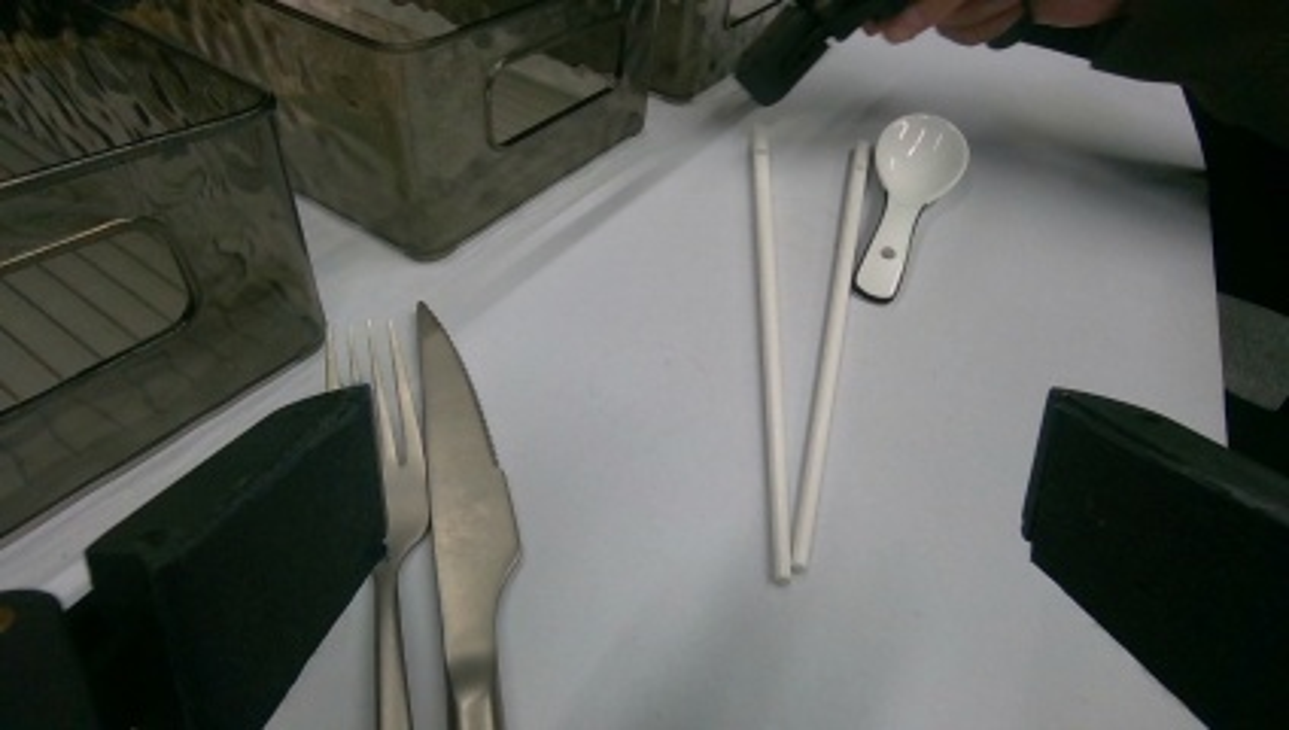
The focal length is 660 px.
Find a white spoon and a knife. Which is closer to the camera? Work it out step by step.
White spoon: at (919, 156), depth: about 31.7 cm
Knife: at (472, 509), depth: about 17.3 cm
Compare the depths: 17.3 < 31.7
Answer: knife
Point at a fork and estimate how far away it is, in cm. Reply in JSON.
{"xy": [399, 439], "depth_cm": 18.5}
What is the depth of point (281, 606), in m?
0.07
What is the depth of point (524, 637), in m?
0.15
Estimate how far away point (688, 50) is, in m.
0.33
